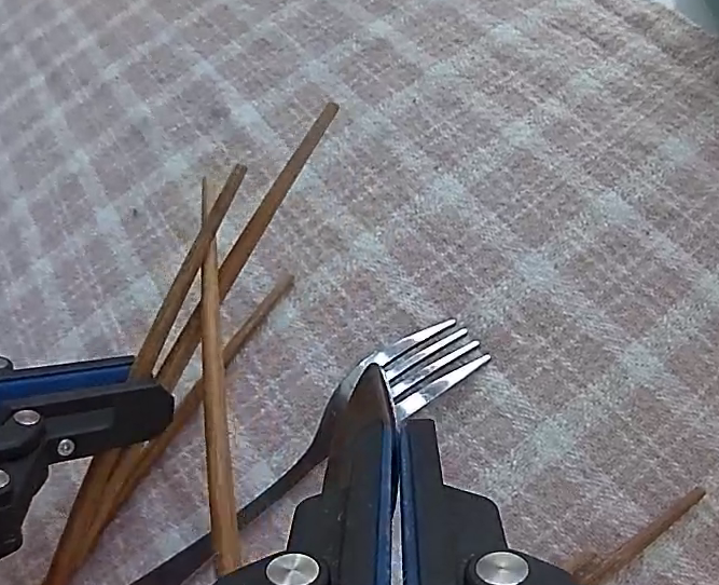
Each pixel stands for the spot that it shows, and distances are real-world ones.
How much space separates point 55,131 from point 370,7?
180 millimetres

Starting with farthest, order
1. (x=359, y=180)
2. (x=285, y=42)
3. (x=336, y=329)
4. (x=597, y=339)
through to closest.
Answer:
(x=285, y=42) → (x=359, y=180) → (x=336, y=329) → (x=597, y=339)

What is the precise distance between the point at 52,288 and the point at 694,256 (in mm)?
262

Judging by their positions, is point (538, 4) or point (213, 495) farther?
point (538, 4)

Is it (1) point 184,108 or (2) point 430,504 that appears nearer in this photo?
(2) point 430,504

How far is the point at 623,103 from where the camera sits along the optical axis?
0.248 metres

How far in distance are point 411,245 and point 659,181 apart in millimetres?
97

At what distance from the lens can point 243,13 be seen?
0.333 metres

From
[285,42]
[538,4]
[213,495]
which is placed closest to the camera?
[213,495]

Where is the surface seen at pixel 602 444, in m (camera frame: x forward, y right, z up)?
(0.191, 0.074, -0.047)

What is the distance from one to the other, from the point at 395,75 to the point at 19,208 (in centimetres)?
19.7

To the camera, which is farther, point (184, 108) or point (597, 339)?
point (184, 108)

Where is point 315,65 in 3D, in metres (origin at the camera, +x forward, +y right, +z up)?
(0.298, -0.021, 0.106)

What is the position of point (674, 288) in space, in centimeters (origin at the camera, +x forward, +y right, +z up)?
(20.8, 10.7, 0.1)

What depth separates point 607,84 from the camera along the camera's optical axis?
0.253 meters

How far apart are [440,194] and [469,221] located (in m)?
0.017

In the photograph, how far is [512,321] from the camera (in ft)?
0.714

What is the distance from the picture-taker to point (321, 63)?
298mm

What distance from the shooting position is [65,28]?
376 millimetres

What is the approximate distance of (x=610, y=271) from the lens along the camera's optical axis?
0.712 feet

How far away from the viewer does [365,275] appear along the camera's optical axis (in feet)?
0.785

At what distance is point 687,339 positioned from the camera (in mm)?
199

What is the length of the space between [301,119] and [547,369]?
0.502 feet
